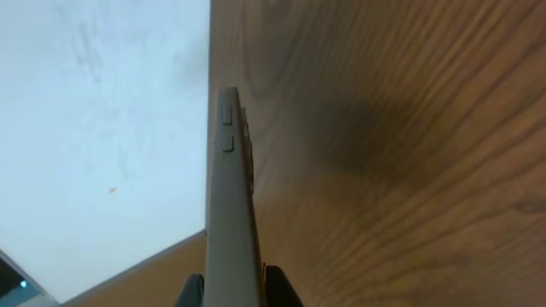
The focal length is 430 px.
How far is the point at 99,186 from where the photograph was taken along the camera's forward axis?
2.018 feet

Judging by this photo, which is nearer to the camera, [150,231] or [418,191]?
[418,191]

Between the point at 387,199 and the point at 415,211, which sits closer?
the point at 415,211

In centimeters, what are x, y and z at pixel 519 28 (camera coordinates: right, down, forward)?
(11.1, -5.7, 20.9)

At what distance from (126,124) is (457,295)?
40.5cm

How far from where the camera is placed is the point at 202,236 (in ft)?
3.253

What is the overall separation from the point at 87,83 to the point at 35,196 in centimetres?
21.3

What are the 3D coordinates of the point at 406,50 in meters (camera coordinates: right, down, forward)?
(0.079, -0.062, 0.269)

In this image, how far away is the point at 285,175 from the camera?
492 mm

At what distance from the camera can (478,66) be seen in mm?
235

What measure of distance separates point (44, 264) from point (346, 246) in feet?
1.813

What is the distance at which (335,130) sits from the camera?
14.50 inches

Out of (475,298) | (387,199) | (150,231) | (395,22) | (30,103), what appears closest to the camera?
(395,22)

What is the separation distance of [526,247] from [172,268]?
80.0 centimetres

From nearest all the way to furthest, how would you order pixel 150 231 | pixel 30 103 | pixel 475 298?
pixel 475 298 → pixel 30 103 → pixel 150 231

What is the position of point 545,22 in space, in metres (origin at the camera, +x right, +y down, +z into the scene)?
(0.116, -0.057, 0.199)

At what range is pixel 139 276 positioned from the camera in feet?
3.025

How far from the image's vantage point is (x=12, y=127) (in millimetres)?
438

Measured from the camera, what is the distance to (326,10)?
312 millimetres

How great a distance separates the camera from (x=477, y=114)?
24.8 cm

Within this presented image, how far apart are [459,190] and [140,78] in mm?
351

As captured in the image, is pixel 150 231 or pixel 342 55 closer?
pixel 342 55

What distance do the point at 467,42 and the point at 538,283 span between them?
5.66 inches
